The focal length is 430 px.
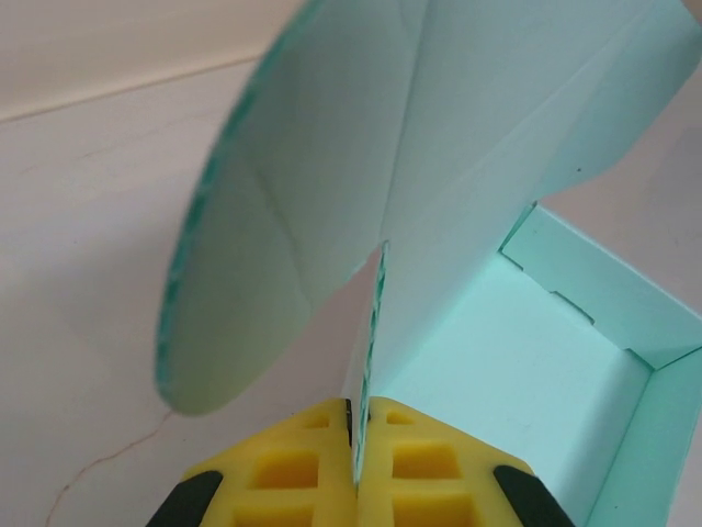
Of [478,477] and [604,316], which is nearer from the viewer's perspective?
[478,477]

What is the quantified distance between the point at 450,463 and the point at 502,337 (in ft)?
0.54

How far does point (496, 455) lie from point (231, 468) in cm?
4.1

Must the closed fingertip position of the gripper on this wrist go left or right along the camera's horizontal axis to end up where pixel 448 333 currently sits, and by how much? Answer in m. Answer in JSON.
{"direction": "right", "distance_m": 0.048}

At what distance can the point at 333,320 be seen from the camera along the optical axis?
9.31 inches

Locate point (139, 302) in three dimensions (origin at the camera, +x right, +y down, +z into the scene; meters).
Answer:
(-0.117, 0.022, 0.237)

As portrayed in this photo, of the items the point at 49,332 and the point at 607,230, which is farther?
the point at 607,230

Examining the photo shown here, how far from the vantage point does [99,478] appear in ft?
0.60

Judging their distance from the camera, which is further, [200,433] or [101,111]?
[101,111]

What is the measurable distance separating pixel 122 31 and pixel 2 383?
0.30 metres

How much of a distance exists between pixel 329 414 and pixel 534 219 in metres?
0.18

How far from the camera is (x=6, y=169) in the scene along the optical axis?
0.30 metres

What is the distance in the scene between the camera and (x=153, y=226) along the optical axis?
0.27 meters

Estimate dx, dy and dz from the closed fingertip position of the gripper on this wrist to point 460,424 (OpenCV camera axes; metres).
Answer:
(0.048, 0.038, 0.101)

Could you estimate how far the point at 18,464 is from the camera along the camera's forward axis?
184 millimetres

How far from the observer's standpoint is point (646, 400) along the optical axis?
0.20 metres

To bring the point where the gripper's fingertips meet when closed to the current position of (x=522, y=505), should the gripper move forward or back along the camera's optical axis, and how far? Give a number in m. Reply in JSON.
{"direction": "back", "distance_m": 0.039}

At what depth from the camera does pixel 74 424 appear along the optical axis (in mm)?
195

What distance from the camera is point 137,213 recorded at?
0.917 ft

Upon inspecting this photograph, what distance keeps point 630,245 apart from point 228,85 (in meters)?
0.34

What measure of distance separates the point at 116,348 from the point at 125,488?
0.07 metres

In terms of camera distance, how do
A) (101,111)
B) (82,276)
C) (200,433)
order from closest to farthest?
1. (200,433)
2. (82,276)
3. (101,111)

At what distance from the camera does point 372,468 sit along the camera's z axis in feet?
0.21

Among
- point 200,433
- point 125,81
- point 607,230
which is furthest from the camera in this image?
point 125,81

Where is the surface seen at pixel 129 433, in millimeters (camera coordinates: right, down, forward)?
(-101, 77, 194)

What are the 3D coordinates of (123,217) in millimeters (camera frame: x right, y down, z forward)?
(-147, -29, 276)

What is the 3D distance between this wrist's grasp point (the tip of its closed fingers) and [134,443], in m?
0.15
